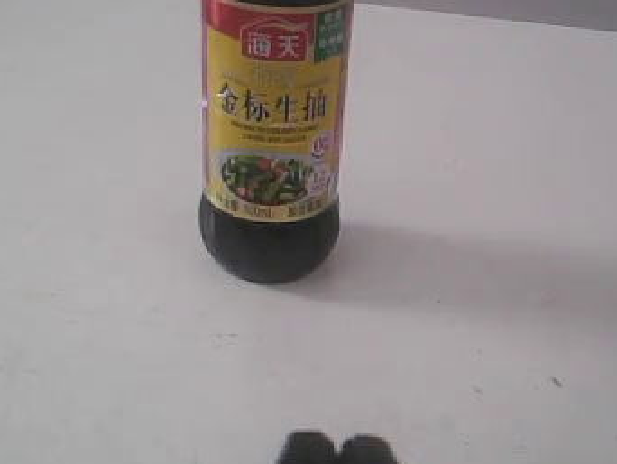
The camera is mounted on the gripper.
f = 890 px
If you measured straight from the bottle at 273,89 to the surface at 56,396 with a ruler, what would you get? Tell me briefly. Straight line: 14.4 cm.
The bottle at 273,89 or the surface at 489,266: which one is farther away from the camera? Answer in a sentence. The surface at 489,266 is the more distant one.
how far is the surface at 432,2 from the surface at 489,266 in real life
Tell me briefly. Around 73.6 cm.
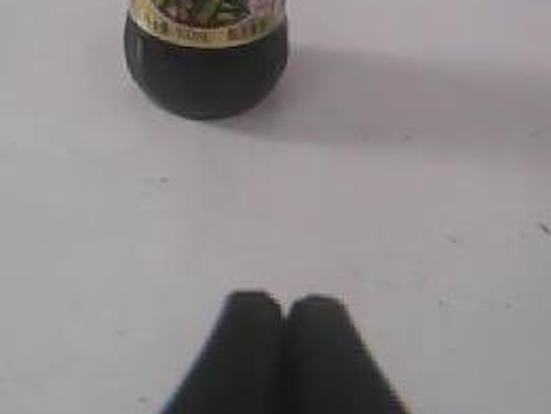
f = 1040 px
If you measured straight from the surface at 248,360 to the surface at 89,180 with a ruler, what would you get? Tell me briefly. Straight line: 28.6 cm.
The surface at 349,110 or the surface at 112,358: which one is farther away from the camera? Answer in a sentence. The surface at 349,110 is the more distant one.
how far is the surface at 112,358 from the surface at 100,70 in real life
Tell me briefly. Around 14.9 cm.
